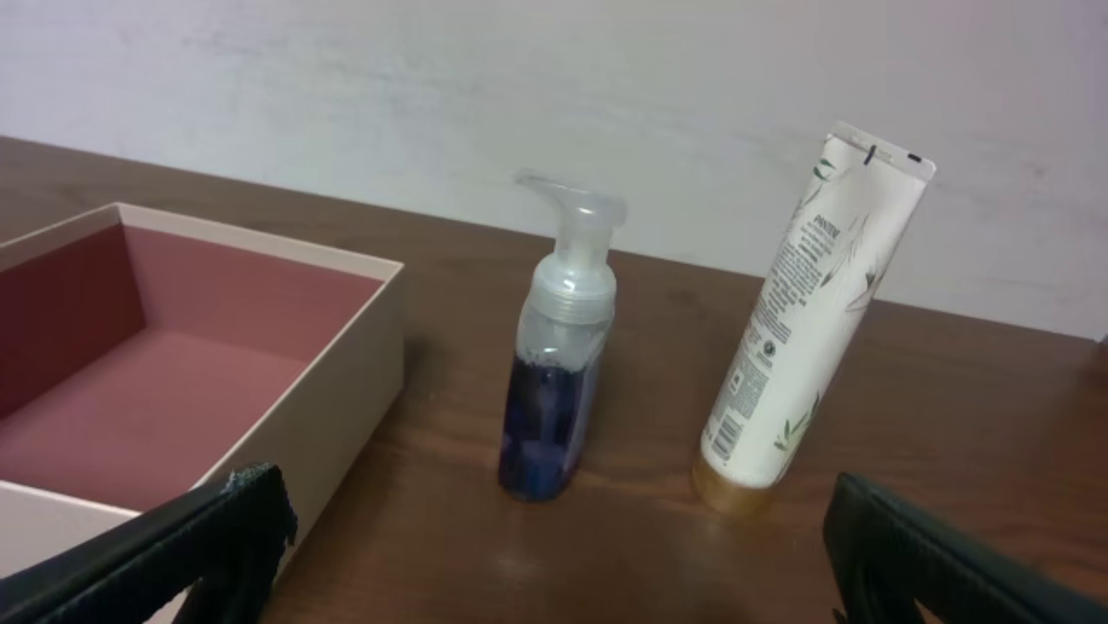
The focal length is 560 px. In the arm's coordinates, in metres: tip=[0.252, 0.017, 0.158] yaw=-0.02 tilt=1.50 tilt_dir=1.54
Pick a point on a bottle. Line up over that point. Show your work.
Bottle: pixel (566, 314)
Spot straight below the gripper: below the picture
Error right in the picture ≈ 0.013 m
Error up in the picture ≈ 0.159 m
Picture right, in the arm's axes = (cos(yaw), sin(yaw)) = (cos(-0.02), sin(-0.02)) = (1.000, -0.020)
Picture up, in the arm's axes = (-sin(yaw), cos(yaw)) = (0.020, 1.000)
Move = error right × picture right + error up × picture up = 0.013 × (1.000, -0.020) + 0.159 × (0.020, 1.000) = (0.016, 0.159) m
New position = tip + move = (0.252, 0.017) + (0.016, 0.159) = (0.268, 0.176) m
Distance to move = √(0.016² + 0.159²) = 0.160 m
Lined up before the move (within 0.02 m)? 0.160 ≥ 0.02, so no
